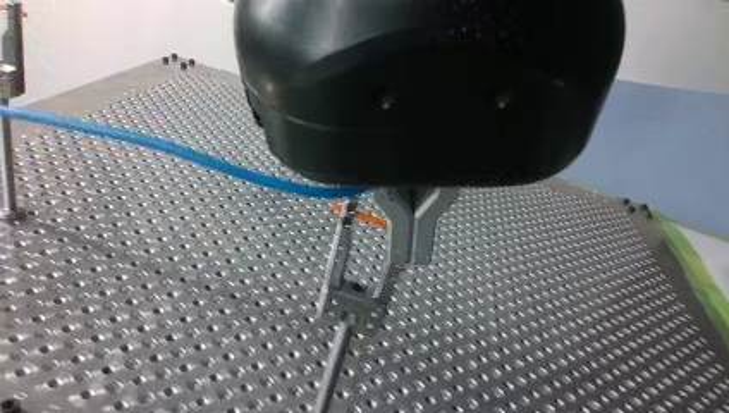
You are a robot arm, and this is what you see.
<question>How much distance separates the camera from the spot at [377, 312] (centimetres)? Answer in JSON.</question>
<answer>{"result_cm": 24.5}</answer>
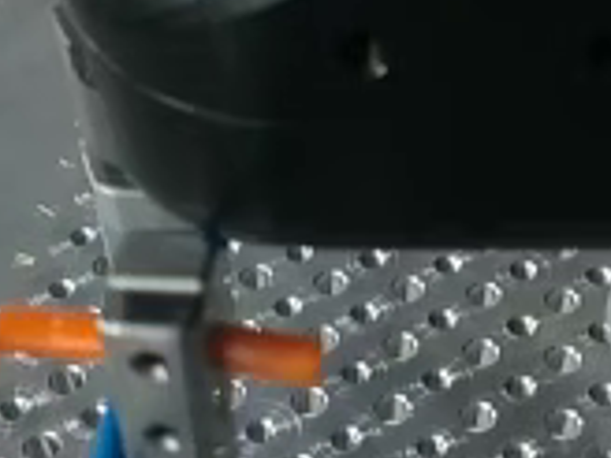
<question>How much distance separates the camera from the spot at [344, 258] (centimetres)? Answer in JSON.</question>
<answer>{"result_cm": 30.5}</answer>
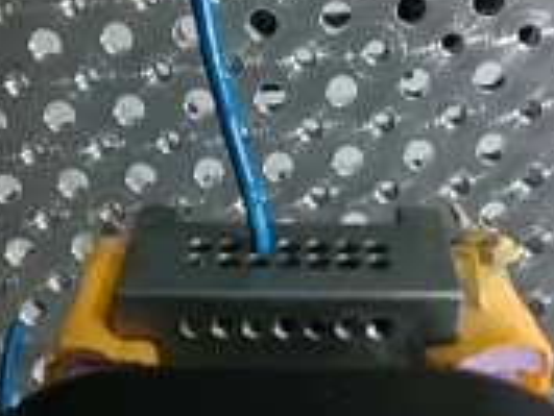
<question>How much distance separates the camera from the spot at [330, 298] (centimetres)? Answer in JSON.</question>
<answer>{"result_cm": 11.4}</answer>
